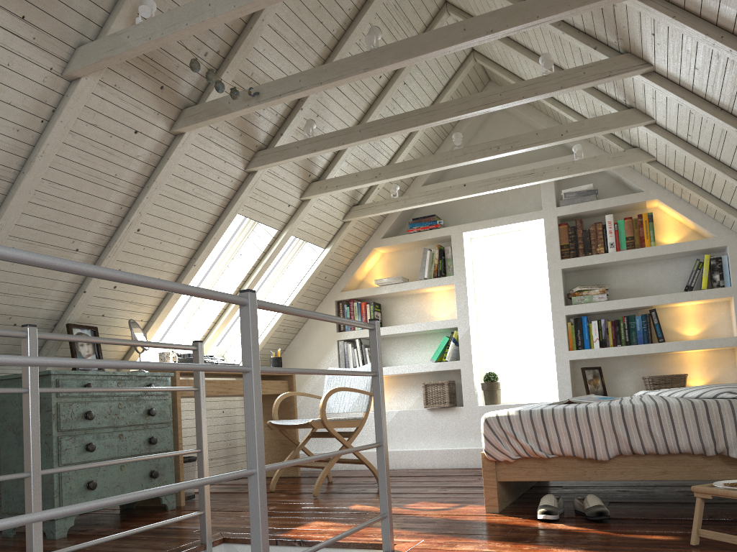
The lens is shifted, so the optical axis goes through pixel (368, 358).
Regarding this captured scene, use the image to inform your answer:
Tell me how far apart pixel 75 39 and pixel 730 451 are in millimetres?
2942

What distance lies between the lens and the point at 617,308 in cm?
434

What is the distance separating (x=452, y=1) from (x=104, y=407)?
302cm

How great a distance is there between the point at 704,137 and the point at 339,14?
1914 mm

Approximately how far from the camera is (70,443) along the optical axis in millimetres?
2944

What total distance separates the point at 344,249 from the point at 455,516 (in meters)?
2.74

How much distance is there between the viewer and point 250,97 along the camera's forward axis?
2828mm

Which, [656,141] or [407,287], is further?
[407,287]

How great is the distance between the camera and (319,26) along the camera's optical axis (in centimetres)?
323

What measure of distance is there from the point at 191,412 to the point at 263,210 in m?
1.58

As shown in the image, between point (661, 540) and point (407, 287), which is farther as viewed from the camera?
point (407, 287)

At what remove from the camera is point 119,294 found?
140 inches

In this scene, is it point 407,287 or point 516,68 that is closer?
point 516,68

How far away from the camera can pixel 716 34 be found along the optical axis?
6.89ft

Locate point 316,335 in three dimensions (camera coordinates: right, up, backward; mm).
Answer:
(-439, 193, -5322)

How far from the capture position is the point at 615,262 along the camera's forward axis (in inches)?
173

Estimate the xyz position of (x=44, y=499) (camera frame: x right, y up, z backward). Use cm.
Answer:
(-147, -65, -288)

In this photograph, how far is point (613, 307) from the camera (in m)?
4.35

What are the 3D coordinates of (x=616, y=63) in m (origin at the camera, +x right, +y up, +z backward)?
(1.08, 1.28, -2.75)

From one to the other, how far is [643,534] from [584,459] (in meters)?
0.48

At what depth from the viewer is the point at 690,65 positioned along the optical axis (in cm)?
247

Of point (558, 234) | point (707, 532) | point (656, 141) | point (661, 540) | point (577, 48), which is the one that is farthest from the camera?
point (558, 234)

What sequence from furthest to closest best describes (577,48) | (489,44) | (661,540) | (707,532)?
(489,44) > (577,48) > (661,540) > (707,532)
